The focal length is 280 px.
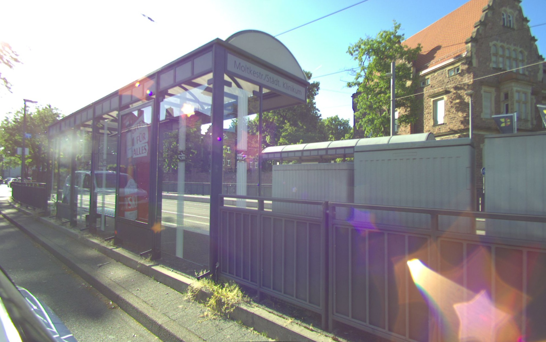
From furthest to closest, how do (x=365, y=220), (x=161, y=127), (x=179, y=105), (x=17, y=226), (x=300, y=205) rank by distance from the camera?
1. (x=300, y=205)
2. (x=365, y=220)
3. (x=17, y=226)
4. (x=161, y=127)
5. (x=179, y=105)

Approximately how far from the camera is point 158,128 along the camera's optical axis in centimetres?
404

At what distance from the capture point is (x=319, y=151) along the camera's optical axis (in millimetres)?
13395

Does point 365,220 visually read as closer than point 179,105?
No

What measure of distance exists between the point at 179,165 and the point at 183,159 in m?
0.20

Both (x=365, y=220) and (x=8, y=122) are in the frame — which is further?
(x=8, y=122)

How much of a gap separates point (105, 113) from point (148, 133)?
1.98m

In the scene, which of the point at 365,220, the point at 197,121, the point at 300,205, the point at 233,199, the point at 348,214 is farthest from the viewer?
the point at 233,199

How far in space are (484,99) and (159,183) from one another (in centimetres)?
3033

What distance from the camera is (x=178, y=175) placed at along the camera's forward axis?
3599 millimetres

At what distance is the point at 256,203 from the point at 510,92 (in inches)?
999

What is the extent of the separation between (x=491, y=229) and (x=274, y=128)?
36395 mm

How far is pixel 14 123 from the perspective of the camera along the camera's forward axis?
42.4 metres

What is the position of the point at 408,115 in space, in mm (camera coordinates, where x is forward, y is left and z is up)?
(26630, -13090, 4952)

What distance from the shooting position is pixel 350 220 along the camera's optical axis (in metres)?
11.1

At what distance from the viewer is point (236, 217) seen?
11.5m

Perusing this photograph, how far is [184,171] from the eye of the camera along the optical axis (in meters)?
3.46

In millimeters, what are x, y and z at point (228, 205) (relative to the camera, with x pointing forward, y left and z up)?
(16853, 2416, -2046)

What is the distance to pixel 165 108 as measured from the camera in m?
4.18

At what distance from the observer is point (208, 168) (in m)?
3.00

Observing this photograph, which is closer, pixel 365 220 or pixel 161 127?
pixel 161 127

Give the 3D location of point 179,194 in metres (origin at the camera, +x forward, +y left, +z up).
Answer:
(3.65, 1.14, -0.30)

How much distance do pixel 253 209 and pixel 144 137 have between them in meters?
11.1
